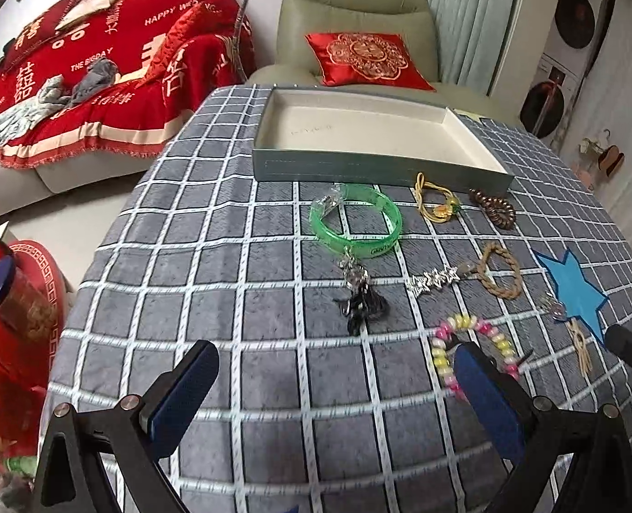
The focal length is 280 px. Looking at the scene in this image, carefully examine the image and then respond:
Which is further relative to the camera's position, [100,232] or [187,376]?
[100,232]

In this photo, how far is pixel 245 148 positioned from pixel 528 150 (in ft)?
1.754

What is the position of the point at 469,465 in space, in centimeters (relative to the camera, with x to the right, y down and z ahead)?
(8.7, 12.2, 11.1)

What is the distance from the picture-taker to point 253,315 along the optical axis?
17.3 cm

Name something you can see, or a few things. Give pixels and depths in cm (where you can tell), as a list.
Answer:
- red cushion (369, 60): 82.1 cm
- open grey-green box (369, 133): 34.0 cm
- yellow cord bracelet (437, 199)
- braided rope bracelet (501, 272)
- black clip (362, 306): 17.7 cm
- red-covered sofa (136, 40)

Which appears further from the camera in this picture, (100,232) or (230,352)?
(100,232)

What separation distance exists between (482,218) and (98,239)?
1263 millimetres

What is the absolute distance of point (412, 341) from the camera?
166 millimetres

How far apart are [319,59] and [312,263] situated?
3.343ft

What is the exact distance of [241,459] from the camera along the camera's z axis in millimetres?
116

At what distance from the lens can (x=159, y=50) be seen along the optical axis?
2.433 ft

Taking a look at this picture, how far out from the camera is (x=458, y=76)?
41.05 inches

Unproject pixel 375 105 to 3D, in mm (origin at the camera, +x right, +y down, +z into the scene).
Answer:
(89, -239, 391)

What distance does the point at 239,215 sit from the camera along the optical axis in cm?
23.2

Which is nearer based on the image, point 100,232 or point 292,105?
point 292,105

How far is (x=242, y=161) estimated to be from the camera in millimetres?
285

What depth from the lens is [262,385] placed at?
0.475 feet

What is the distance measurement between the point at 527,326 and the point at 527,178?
0.289 m
